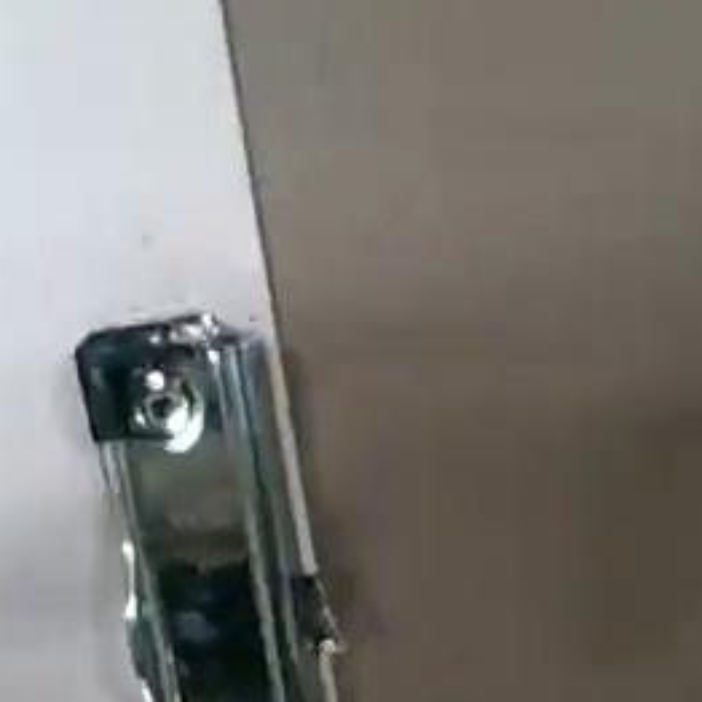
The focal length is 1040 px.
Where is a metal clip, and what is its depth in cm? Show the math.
Pixel: (231, 633)
Endpoints: (127, 635), (321, 594)
Apparent size = √((321 − 127)² + (635 − 594)²) = 198 px
Physical size ≈ 3.0 cm
Distance from the camera = focal length × physical size / apparent size = 1040 × 3.0 / 198 = 15.8 cm
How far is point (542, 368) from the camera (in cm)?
15.9
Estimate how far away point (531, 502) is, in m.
0.162
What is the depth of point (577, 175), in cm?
15.3
